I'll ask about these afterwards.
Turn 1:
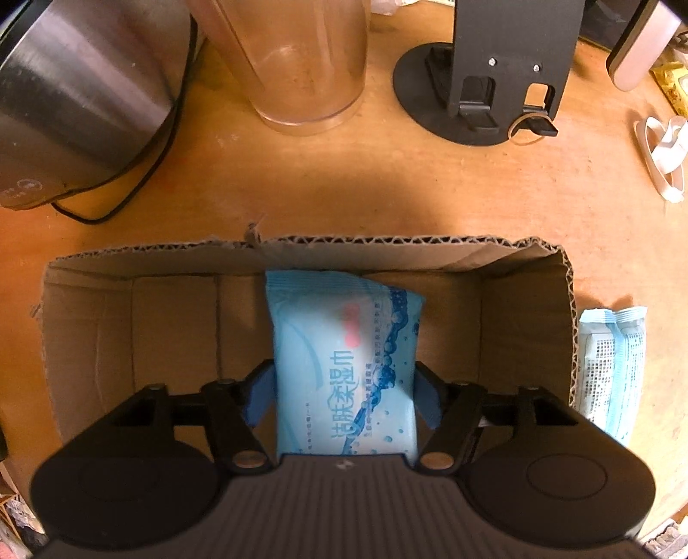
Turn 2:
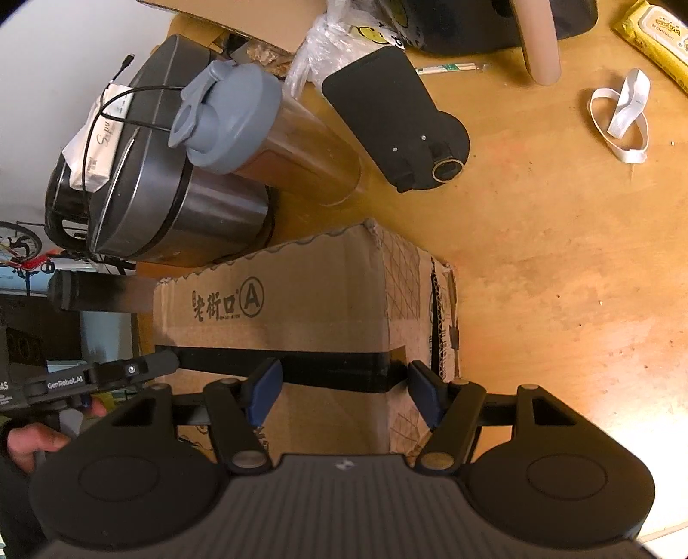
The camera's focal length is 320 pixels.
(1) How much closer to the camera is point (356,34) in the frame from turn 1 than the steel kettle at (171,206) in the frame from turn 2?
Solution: 0.146 metres.
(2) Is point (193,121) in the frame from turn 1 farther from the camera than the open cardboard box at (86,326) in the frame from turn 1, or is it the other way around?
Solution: Point (193,121) in the frame from turn 1.
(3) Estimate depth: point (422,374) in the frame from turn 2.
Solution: Approx. 0.112 metres.
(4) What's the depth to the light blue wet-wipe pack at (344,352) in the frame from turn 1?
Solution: Approx. 0.128 metres.
